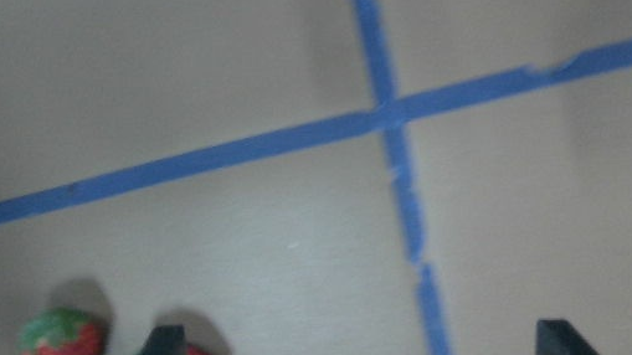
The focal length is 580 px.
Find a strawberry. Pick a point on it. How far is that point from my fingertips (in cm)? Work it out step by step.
Where the fingertips would meet: pixel (357, 336), depth ≈ 16.0 cm
Strawberry: pixel (61, 344), depth ≈ 23.8 cm
Forward = object depth − fingertip depth = 23.8 − 16.0 = 7.8 cm
Right of the fingertips ≈ -11.6 cm
Down from the fingertips ≈ 3.2 cm
Straight-line distance = √(forward² + right² + down²) = √(7.8² + (-11.6)² + 3.2²) = 14.3 cm
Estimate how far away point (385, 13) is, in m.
0.218
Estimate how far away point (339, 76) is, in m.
0.224
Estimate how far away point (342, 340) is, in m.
0.248
